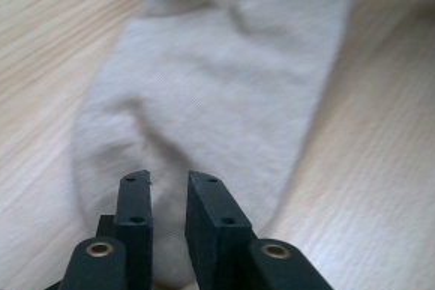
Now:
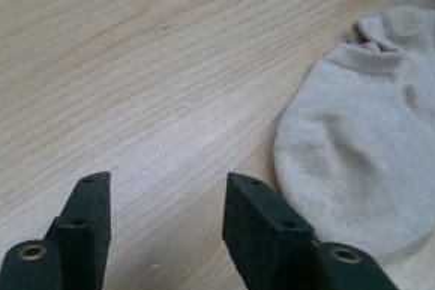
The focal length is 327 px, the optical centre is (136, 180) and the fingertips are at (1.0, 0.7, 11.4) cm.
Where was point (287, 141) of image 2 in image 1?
[84, 151]
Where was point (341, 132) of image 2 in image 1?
[148, 121]
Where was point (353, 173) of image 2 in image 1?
[174, 168]
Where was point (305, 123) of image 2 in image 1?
[105, 119]
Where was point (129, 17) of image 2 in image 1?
out of view
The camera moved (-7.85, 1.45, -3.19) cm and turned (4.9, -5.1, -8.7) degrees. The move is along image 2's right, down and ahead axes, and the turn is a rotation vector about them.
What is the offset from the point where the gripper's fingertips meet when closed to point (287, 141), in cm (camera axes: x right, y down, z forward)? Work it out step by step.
Same point in image 1: (84, 151)
Lens distortion: small
With the camera's turn undone = (84, 151) rotated by (-4.9, 5.1, 8.7) degrees = (116, 174)
Parallax in x = 116 - 287 = -171 px
Pixels from centre = 116 - 136 = -20 px
Depth = (focal length * move right - pixels from centre * move ahead) / parallax = (327 * (-7.85) - (-20) * (-3.19)) / (-171) = (-2566.95 - 63.8) / (-171) = -2630.75 / (-171) = 15.4 cm
Right of the camera = (x - centre x) * depth / focal length = (287 - 136) * 15.4 / 327 = 7.1 cm
Down from the camera = (y - centre y) * depth / focal length = (141 - 180) * 15.4 / 327 = -1.8 cm
Offset = (right, down, depth) - fingertips = (7.1, -1.8, 15.4) - (1.0, 0.7, 11.4) = (6.1, -2.5, 4.0) cm
Would the fingertips close on that exact spot? no
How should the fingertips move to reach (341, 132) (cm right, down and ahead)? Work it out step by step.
Same point in image 1: (148, 121)
Lens distortion: small
With the camera's turn undone = (148, 121) rotated by (-4.9, 5.1, 8.7) degrees = (184, 154)
Parallax in x = 184 - 341 = -157 px
Pixels from centre = 184 - 136 = 48 px
Depth = (focal length * move right - pixels from centre * move ahead) / parallax = (327 * (-7.85) - 48 * (-3.19)) / (-157) = (-2566.95 - (-153.12)) / (-157) = -2413.83 / (-157) = 15.4 cm
Right of the camera = (x - centre x) * depth / focal length = (341 - 136) * 15.4 / 327 = 9.7 cm
Down from the camera = (y - centre y) * depth / focal length = (132 - 180) * 15.4 / 327 = -2.3 cm
Offset = (right, down, depth) - fingertips = (9.7, -2.3, 15.4) - (1.0, 0.7, 11.4) = (8.7, -3.0, 4.0) cm
Would the fingertips close on that exact spot? no
